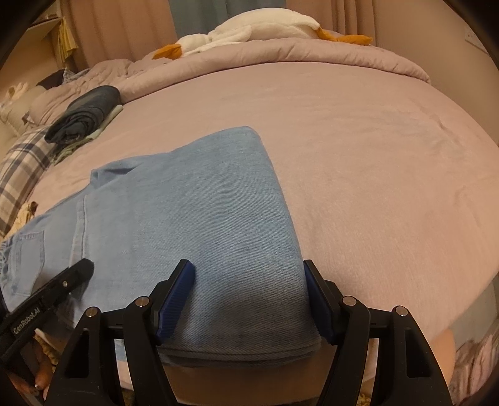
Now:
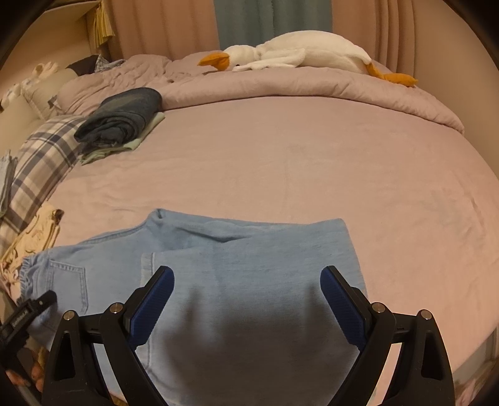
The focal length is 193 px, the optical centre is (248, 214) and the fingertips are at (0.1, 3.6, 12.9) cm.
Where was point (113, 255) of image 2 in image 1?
[66, 213]
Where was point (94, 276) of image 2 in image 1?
[50, 234]
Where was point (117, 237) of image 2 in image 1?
[71, 199]
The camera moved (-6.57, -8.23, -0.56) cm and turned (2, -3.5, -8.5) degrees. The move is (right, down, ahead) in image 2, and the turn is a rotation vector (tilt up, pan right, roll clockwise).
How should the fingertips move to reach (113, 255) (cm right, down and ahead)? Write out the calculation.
Same point in image 1: (66, 213)
Lens distortion: too large to triangulate
Estimated depth ≈ 19.3 cm
Right of the camera ≈ -16.8 cm
Down from the camera ≈ 5.2 cm
Offset = (right, down, depth) − fingertips = (-16.8, 5.2, 19.3) − (0.1, 3.6, 12.9) = (-16.9, 1.6, 6.4) cm
Between the fingers? no
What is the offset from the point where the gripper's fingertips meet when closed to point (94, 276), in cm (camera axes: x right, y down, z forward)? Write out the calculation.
Same point in image 1: (50, 234)
Lens distortion: too large to triangulate
Estimated depth ≈ 17.1 cm
Right of the camera ≈ -19.1 cm
Down from the camera ≈ 7.6 cm
Offset = (right, down, depth) − fingertips = (-19.1, 7.6, 17.1) − (0.1, 3.6, 12.9) = (-19.2, 4.0, 4.2) cm
Between the fingers? no
